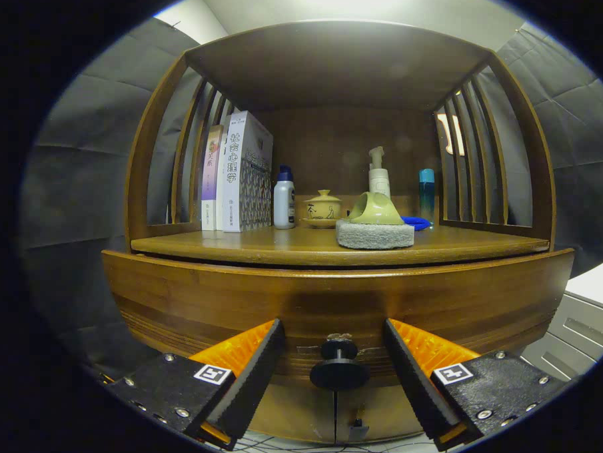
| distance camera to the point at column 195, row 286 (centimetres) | 16.1 |
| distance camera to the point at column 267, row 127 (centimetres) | 53.4 |
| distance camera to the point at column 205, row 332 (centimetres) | 16.2 |
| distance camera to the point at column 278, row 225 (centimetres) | 41.2 |
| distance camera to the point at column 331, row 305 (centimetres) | 14.3 |
